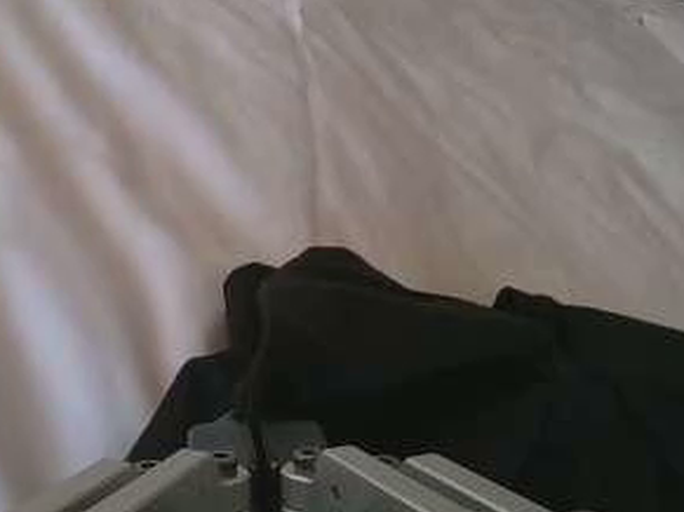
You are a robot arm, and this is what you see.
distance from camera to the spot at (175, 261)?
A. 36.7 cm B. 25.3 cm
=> A.
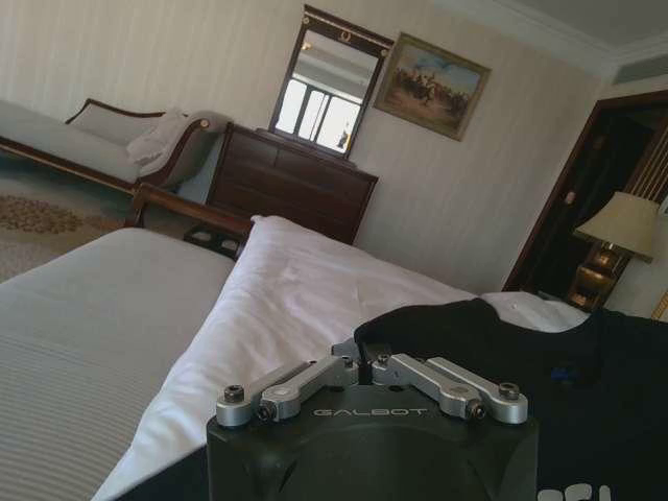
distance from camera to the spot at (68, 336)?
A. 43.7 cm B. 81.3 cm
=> B.
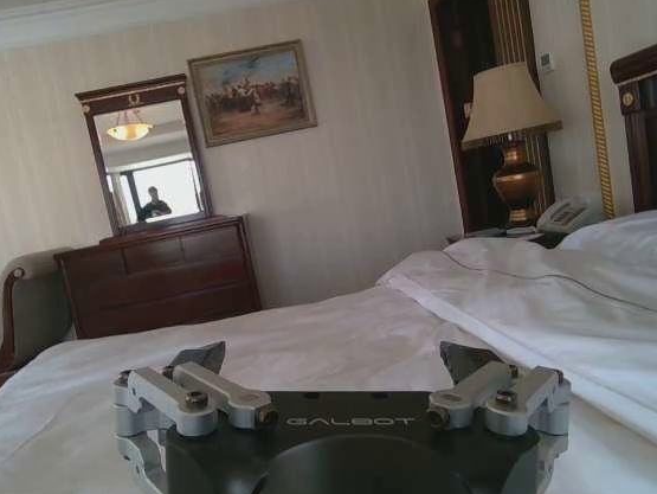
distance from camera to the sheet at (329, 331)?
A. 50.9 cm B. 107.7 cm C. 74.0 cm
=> B.
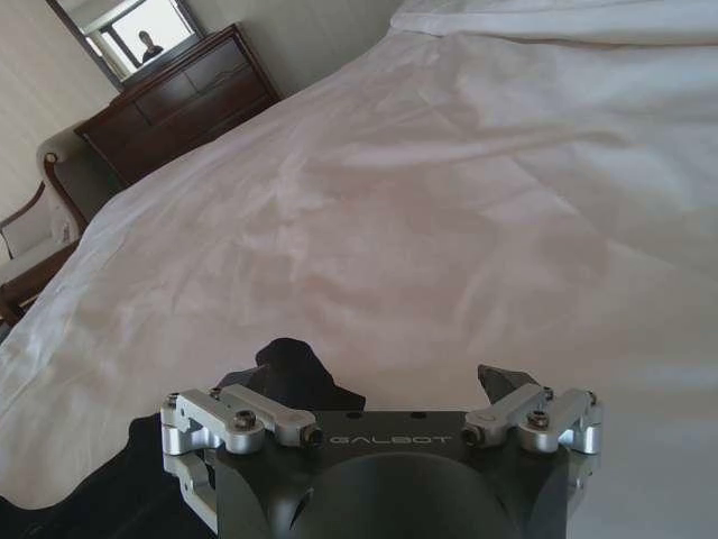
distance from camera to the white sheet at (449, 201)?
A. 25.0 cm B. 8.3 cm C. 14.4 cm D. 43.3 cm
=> D.
